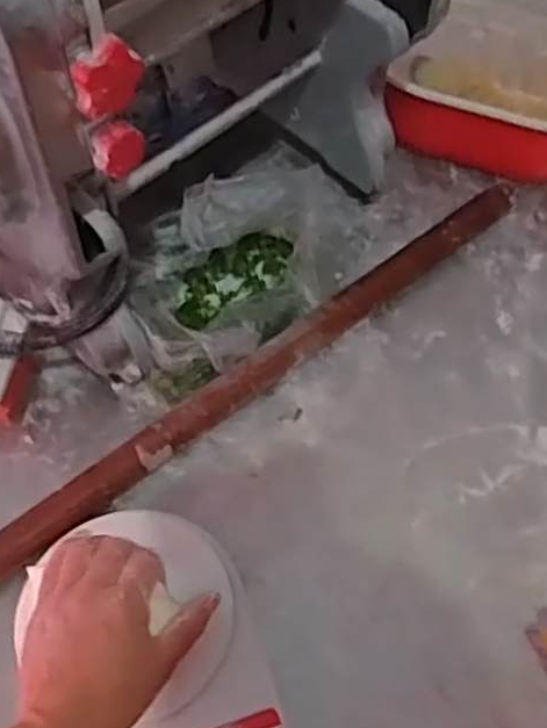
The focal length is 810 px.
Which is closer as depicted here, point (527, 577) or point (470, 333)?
point (527, 577)

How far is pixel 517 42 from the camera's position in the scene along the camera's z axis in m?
0.802

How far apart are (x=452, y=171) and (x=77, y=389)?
40.4 centimetres

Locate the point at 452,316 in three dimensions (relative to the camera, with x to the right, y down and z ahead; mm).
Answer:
(151, -39, 690)

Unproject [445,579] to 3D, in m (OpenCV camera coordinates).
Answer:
(0.122, 0.154, 0.566)

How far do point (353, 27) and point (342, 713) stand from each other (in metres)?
0.494

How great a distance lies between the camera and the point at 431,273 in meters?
0.712

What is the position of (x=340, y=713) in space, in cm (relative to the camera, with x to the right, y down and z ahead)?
(4.4, 22.9, 51.5)

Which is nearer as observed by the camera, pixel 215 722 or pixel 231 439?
pixel 215 722

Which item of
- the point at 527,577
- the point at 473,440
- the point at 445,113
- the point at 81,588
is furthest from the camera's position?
the point at 445,113

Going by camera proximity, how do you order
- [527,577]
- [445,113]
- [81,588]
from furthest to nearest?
[445,113] > [527,577] > [81,588]

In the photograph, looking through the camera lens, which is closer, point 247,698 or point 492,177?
point 247,698

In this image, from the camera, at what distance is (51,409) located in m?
0.636

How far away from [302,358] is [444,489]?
0.150 metres

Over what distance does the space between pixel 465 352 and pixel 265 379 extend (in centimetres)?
17.1

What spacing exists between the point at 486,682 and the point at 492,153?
1.490 ft

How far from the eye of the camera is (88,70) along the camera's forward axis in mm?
371

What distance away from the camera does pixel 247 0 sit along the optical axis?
496 mm

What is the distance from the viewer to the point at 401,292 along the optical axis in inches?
27.36

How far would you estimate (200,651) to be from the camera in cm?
50.3

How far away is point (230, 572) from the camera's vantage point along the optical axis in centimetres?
54.1

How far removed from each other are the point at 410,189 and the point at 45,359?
1.203ft

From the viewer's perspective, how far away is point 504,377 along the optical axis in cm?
65.8
